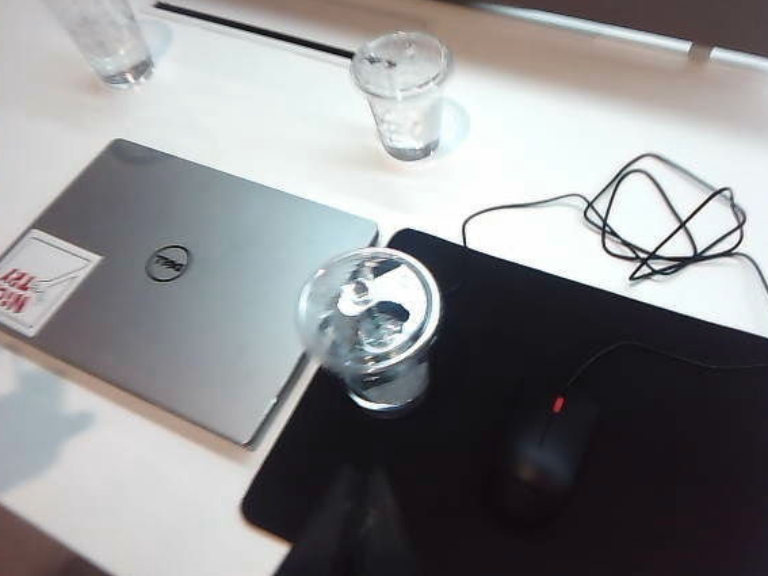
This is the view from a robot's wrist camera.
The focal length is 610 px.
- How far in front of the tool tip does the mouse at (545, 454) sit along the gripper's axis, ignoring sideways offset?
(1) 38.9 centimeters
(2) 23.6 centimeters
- (2) 23.6 centimeters
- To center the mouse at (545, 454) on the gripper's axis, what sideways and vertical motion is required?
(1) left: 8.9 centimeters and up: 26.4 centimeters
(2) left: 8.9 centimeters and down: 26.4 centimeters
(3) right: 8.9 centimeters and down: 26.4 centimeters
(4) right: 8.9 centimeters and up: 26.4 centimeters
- (3) right: 8.9 centimeters and down: 26.4 centimeters
